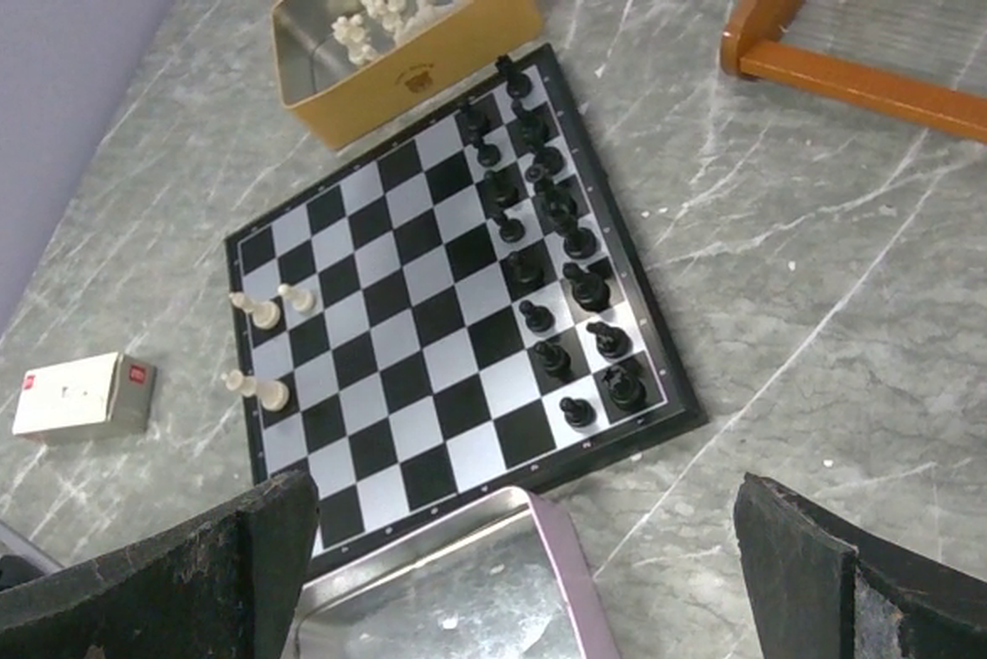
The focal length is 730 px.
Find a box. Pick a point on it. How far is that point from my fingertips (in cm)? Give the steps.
Where the fingertips would meet: at (523, 493), depth ≈ 14.9 cm
Box: at (85, 396), depth ≈ 53.9 cm
Forward = object depth − fingertip depth = 53.9 − 14.9 = 39.0 cm
Right of the fingertips ≈ -34.1 cm
Down from the fingertips ≈ -2.2 cm
Total distance = √(forward² + right² + down²) = √(39.0² + (-34.1)² + (-2.2)²) = 51.9 cm
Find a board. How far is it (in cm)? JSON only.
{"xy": [416, 422], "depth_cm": 43.5}
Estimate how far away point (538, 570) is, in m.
0.392
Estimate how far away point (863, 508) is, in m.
0.340
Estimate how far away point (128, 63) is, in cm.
71.3
